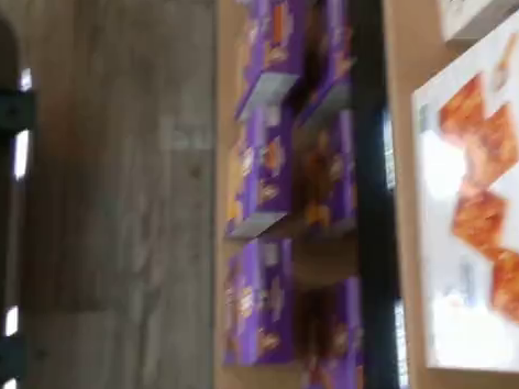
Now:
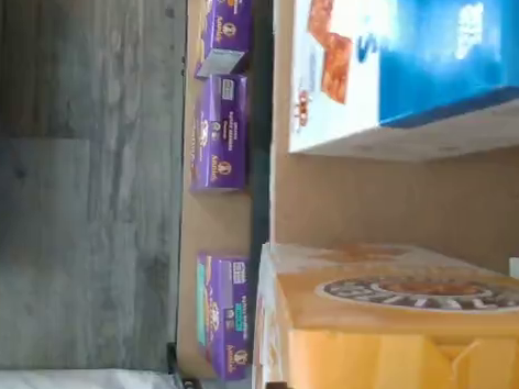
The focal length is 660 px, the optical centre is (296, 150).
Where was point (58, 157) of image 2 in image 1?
[81, 332]
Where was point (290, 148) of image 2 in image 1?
[429, 363]
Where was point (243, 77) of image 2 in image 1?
[288, 238]
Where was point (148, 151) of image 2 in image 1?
[176, 319]
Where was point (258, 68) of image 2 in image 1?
[367, 262]
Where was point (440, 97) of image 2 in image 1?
out of view
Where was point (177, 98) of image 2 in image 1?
[205, 260]
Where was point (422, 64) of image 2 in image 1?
out of view
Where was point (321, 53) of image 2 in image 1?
[486, 266]
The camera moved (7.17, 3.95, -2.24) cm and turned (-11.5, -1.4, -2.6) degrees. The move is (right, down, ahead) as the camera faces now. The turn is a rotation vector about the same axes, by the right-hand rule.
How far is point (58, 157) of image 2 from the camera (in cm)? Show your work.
Match in image 1: (81, 332)
Lens distortion: small
Corrected for the turn = (81, 332) rotated by (11.5, 1.4, 2.6) degrees = (101, 185)
Disparity in x = 101 - 58 = 43 px
Pixels from centre = 101 - 296 = -195 px
Depth = (focal length * move right - pixels from centre * move ahead) / disparity = (660 * 7.17 - (-195) * (-2.24)) / 43 = (4732.2 - 436.8) / 43 = 4295.4 / 43 = 99.9 cm
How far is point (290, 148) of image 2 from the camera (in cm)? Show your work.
Match in image 1: (429, 363)
Lens distortion: small
Corrected for the turn = (429, 363) rotated by (11.5, 1.4, 2.6) degrees = (433, 230)
Disparity in x = 433 - 290 = 143 px
Pixels from centre = 433 - 296 = 137 px
Depth = (focal length * move right - pixels from centre * move ahead) / disparity = (660 * 7.17 - 137 * (-2.24)) / 143 = (4732.2 - (-306.88)) / 143 = 5039.08 / 143 = 35.2 cm
